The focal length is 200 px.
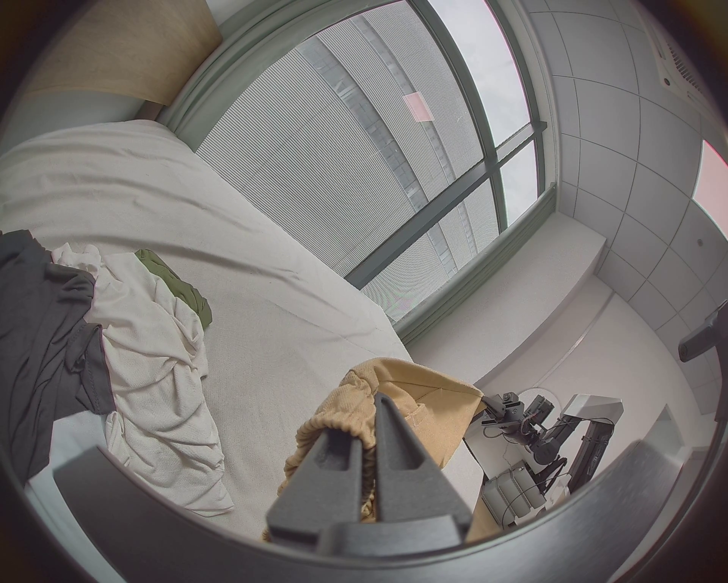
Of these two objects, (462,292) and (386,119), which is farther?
(462,292)

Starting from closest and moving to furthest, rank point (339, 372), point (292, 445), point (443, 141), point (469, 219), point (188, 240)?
point (292, 445) < point (188, 240) < point (339, 372) < point (443, 141) < point (469, 219)

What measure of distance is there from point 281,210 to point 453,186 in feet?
4.308

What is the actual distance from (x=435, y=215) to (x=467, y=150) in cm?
64.1

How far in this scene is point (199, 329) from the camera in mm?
232

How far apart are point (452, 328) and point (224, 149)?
2.396 meters

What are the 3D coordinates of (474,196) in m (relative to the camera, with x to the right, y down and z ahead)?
(0.965, -0.832, 1.486)

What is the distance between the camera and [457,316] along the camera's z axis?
2045 mm

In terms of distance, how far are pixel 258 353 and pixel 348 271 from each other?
125.1 centimetres

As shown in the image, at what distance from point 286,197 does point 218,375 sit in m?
1.058

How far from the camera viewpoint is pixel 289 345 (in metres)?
0.429

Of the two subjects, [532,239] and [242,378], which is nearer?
[242,378]

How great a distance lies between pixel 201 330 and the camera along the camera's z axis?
23.8 centimetres

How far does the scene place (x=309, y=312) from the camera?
619mm

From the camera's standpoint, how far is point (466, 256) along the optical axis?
1852 mm

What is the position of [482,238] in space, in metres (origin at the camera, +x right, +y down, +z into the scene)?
(1.232, -0.549, 1.824)

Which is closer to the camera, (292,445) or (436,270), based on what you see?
(292,445)

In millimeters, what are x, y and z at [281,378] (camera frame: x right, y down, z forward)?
(-159, 168, 343)

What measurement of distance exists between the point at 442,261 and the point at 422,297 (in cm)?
40.8

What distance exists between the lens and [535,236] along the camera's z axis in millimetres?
1868

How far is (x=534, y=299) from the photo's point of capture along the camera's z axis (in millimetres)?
1666

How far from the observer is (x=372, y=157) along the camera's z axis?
1.080m

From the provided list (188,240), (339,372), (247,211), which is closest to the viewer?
(188,240)
